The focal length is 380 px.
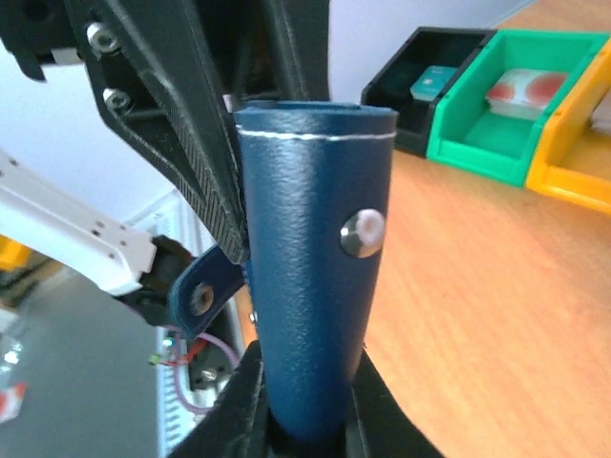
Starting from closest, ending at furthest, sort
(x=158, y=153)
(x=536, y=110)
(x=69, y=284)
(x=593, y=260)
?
(x=158, y=153) → (x=593, y=260) → (x=536, y=110) → (x=69, y=284)

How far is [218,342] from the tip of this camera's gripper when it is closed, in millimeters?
410

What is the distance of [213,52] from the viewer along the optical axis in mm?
122

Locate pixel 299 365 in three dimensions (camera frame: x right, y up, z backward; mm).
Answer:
(-1, -22, -60)

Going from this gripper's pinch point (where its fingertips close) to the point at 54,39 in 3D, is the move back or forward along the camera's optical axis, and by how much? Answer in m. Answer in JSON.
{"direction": "forward", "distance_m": 0.021}

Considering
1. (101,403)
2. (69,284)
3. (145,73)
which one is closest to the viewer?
(145,73)

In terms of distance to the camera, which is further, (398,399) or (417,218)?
(417,218)

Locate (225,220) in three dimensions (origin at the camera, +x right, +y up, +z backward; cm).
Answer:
(-1.7, 0.1, -8.4)

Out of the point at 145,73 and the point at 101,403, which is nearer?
the point at 145,73

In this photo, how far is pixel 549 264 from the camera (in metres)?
0.366

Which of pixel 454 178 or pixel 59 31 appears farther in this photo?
pixel 454 178

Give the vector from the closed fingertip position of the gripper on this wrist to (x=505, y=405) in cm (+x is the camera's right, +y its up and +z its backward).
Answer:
(17.4, -12.1, -22.5)

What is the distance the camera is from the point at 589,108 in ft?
1.300

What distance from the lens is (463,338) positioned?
1.198ft

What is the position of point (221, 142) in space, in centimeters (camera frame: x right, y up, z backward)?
(-1.7, 1.8, -8.0)

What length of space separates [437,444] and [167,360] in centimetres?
33.7

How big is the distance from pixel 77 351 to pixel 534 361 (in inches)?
25.42

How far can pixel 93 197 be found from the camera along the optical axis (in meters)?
0.695

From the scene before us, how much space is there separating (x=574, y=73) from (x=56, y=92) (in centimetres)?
67.4

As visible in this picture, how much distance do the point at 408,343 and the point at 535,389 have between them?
0.115 meters

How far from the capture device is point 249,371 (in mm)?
73

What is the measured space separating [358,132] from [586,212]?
433 mm

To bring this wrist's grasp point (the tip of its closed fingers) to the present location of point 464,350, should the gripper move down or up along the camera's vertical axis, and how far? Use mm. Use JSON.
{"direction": "down", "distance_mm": 86}

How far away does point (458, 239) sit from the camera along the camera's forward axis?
0.424 meters

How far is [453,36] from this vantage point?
1.679 feet

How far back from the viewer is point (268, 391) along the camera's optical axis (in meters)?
0.066

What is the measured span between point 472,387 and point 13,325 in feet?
2.738
